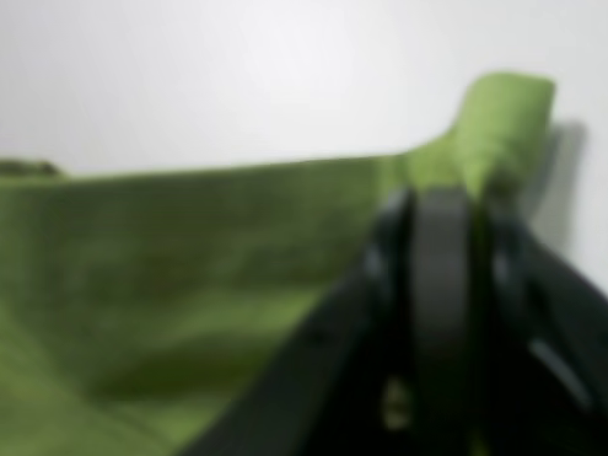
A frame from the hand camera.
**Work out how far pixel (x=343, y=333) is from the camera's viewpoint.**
85 millimeters

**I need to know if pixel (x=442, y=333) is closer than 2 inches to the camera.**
nope

